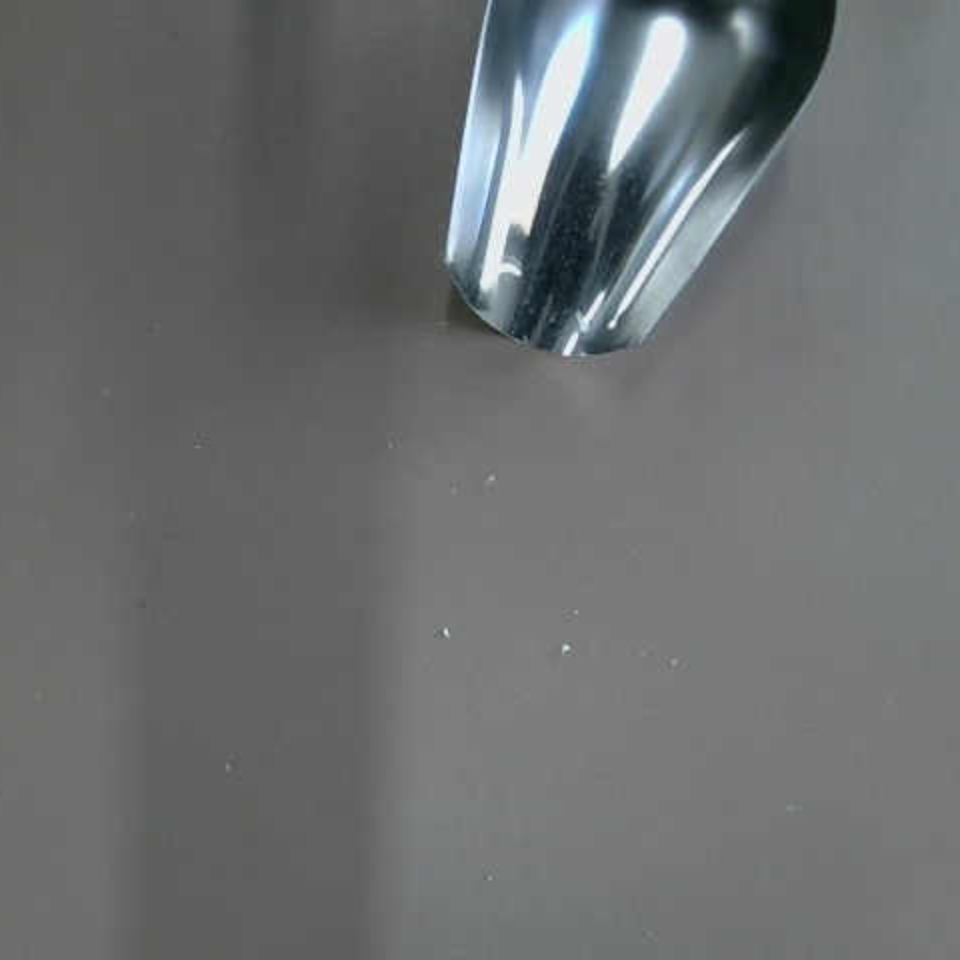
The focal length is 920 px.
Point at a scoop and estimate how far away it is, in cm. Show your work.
Location: (627, 121)
Endpoints: (465, 140), (751, 186)
Size in the image = √((751 − 465)² + (186 − 140)²) = 290 px
True size ≈ 8.6 cm
Depth = focal length × true size ÷ size in the image = 920 × 8.6 ÷ 290 = 27.3 cm
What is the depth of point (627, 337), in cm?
28.6
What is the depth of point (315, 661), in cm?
32.0
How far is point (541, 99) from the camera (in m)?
0.278
